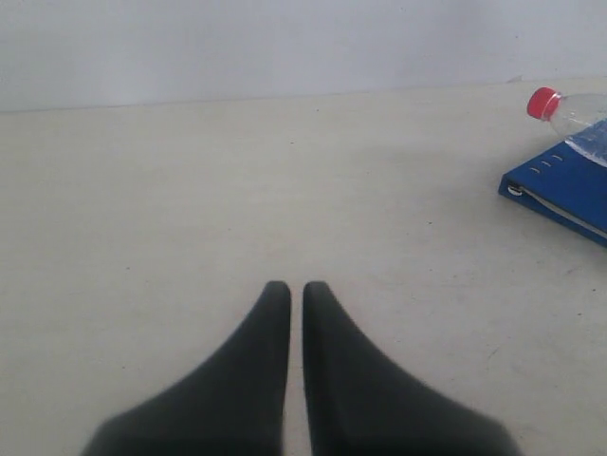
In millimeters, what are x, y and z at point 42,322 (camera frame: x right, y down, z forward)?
(-189, 84, 343)

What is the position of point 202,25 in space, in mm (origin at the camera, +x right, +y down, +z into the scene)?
(-128, -233, 605)

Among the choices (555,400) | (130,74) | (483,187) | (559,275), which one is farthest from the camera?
(130,74)

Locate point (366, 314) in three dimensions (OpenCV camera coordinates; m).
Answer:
(0.047, 0.079, 0.341)

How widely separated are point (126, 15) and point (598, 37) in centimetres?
64.6

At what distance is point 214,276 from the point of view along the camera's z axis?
0.377 metres

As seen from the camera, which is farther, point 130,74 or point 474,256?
point 130,74

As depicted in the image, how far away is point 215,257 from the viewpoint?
396 millimetres

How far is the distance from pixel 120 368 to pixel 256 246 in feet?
0.475

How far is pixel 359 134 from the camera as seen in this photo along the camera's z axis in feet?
1.899

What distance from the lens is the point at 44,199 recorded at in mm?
476

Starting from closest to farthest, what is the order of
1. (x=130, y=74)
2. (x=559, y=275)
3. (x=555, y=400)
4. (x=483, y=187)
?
(x=555, y=400) < (x=559, y=275) < (x=483, y=187) < (x=130, y=74)

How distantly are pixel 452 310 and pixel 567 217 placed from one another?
0.489ft

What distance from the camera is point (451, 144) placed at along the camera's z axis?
551 millimetres

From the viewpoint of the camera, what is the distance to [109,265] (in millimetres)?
391

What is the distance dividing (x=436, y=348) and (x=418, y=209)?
0.161 metres

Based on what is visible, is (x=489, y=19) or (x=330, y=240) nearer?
(x=330, y=240)

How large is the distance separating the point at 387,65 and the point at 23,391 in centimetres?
57.1

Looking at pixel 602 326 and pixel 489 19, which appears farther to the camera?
pixel 489 19

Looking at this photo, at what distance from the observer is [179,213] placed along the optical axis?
450 millimetres

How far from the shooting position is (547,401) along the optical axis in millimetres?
284

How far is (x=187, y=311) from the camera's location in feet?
1.143

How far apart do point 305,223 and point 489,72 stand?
428mm
